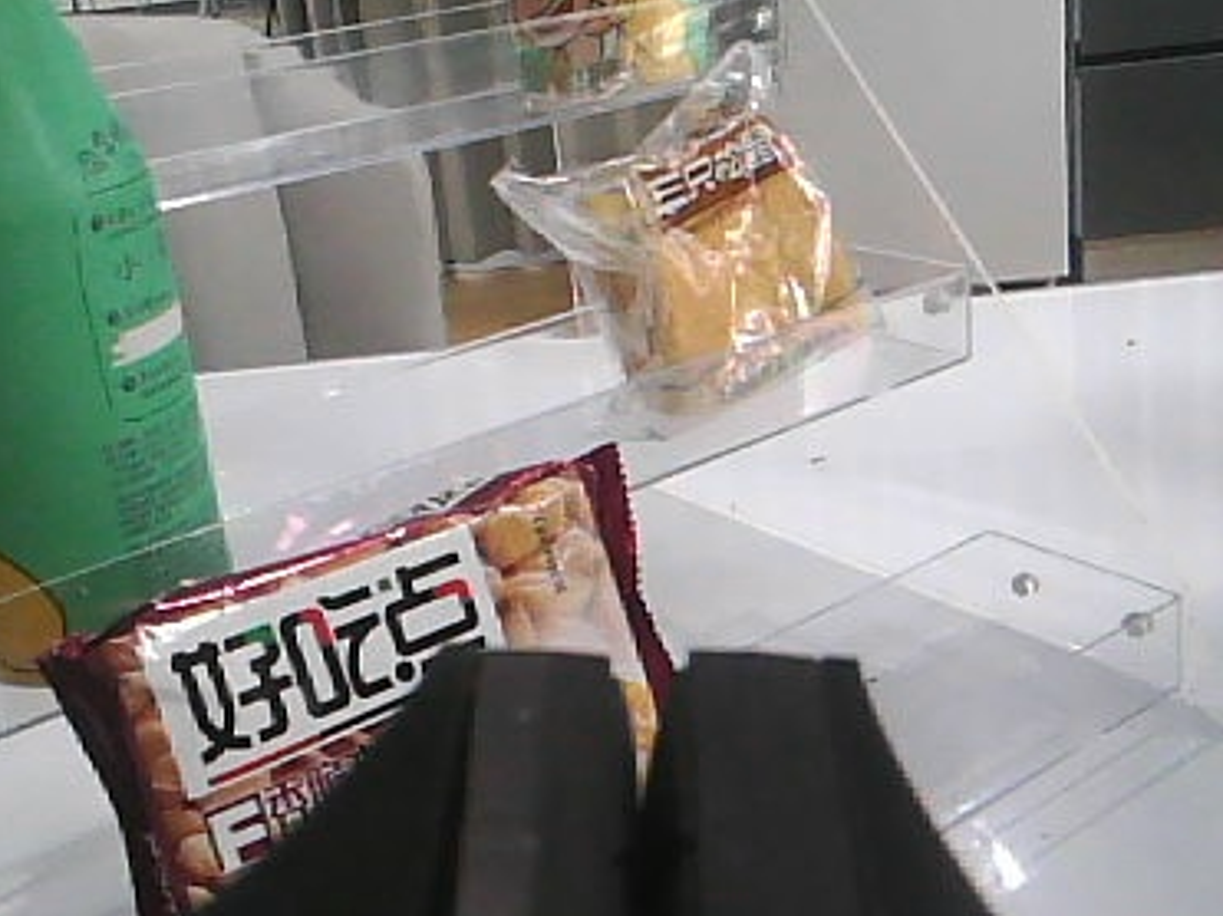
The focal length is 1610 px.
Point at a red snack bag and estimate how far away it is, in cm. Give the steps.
Pixel: (225, 703)
Edge pixels: (102, 783), (637, 596)
Size in the image = √((637 - 102)² + (783 - 596)²) = 567 px
True size ≈ 13.1 cm
Distance = focal length · true size / size in the image = 1610 · 13.1 / 567 = 37.2 cm
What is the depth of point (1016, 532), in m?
0.63
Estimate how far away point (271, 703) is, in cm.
34.6
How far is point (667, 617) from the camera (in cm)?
59.5
